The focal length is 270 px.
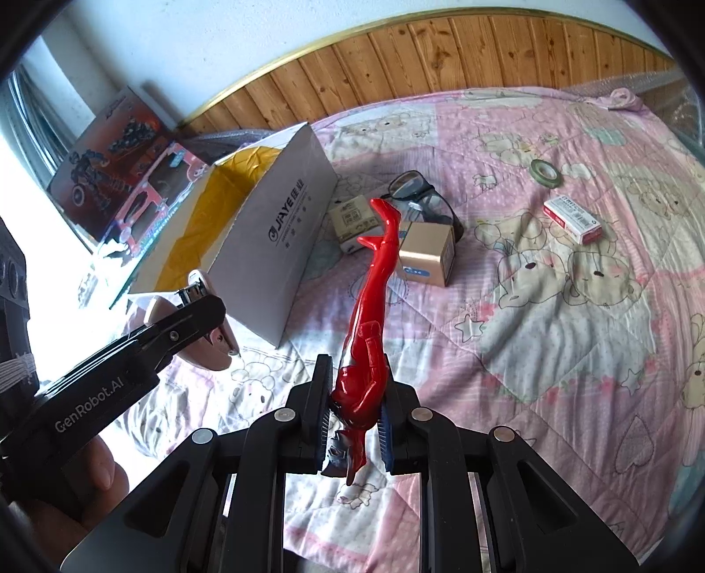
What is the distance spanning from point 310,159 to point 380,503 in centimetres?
41.5

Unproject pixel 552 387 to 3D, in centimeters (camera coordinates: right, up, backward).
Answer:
(16.6, -7.8, -16.6)

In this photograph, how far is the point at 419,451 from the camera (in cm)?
6.4

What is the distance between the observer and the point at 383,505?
168 millimetres

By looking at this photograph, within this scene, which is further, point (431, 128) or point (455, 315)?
point (431, 128)

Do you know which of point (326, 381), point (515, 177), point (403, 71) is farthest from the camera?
point (403, 71)

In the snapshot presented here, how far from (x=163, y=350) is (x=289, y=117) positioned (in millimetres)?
747

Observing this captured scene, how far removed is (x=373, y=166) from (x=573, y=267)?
0.342 metres

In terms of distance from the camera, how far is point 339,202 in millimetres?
405

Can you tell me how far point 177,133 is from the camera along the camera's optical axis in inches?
27.47

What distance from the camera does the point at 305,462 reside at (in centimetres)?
6.2

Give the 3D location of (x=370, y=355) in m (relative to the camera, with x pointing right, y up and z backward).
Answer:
(0.008, -0.024, -0.099)

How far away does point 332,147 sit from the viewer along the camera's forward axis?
529 mm

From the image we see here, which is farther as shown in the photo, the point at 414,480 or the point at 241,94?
the point at 241,94

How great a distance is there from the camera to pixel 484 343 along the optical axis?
0.696ft

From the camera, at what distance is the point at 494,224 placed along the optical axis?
0.273 metres

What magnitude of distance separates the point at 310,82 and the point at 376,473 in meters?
0.772

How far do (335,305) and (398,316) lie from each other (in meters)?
0.072

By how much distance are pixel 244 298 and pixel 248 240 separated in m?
0.057

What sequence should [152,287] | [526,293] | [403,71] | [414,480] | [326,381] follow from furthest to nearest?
[403,71], [152,287], [526,293], [414,480], [326,381]

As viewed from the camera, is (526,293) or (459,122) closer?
(526,293)

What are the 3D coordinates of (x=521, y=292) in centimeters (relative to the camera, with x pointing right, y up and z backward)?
(16.3, 0.0, -22.0)

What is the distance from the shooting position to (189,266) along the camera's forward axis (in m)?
0.411
